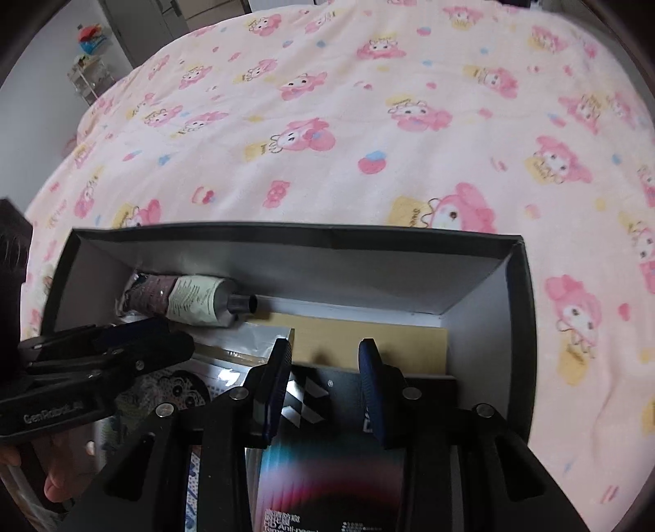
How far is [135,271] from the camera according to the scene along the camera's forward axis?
0.600 ft

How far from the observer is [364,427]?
0.113 meters

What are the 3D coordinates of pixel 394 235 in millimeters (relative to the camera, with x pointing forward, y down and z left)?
(86, -16, -25)

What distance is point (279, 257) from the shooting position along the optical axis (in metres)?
0.114

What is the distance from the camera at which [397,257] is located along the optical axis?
98 mm

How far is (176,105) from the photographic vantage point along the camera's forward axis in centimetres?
35.8

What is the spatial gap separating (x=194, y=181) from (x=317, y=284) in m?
0.199

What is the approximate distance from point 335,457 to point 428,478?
8.3cm

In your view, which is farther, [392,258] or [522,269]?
[392,258]

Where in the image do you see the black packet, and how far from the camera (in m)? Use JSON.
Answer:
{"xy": [328, 458], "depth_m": 0.109}

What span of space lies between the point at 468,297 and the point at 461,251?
0.048m

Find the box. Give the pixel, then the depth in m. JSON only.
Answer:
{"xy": [287, 240], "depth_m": 0.099}

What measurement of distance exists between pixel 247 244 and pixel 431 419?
99 millimetres

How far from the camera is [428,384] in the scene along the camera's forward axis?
11.8 centimetres

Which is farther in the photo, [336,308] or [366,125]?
[366,125]

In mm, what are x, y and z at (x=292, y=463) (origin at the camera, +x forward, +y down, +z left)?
(110, 100, 17)

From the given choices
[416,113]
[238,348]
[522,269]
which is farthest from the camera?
[416,113]

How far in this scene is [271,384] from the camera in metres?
0.081

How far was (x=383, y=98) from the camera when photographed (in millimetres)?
262
